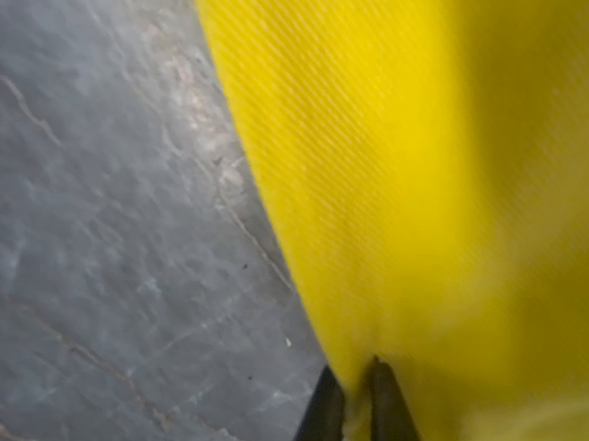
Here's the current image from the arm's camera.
[INFO] the trousers at pixel 507,144 lateral position vs fingertips: 0.033 m to the right
[INFO] depth at the trousers at pixel 507,144: 0.079 m
